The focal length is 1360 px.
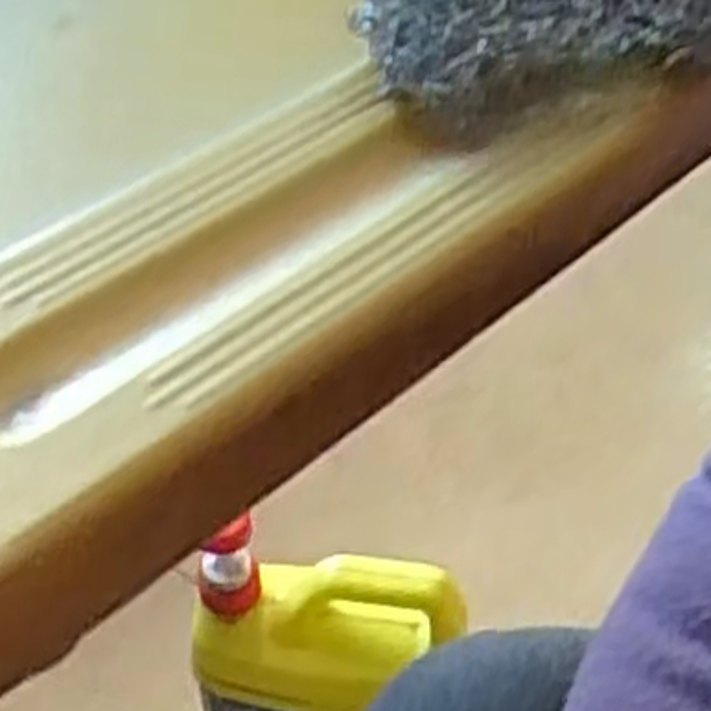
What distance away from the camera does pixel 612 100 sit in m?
0.203

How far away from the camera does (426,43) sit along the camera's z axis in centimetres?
20.2

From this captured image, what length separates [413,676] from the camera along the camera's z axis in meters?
0.413

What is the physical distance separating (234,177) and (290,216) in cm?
1.0

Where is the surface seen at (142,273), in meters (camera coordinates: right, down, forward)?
(-0.027, -0.011, 0.179)

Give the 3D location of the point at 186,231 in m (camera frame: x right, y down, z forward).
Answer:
(-0.022, -0.017, 0.185)

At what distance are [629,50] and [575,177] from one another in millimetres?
22

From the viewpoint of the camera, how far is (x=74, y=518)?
0.482 ft

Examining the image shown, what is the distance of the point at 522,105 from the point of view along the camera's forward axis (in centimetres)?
20.2

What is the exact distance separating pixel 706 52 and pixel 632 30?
1.3 cm

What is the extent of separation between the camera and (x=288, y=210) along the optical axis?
190mm

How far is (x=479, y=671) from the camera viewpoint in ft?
1.306

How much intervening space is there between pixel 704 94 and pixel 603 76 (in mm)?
20

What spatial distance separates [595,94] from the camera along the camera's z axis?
0.203m

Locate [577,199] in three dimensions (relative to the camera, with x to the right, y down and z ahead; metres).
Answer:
(0.033, -0.023, 0.200)

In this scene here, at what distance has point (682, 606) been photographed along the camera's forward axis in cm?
34.3
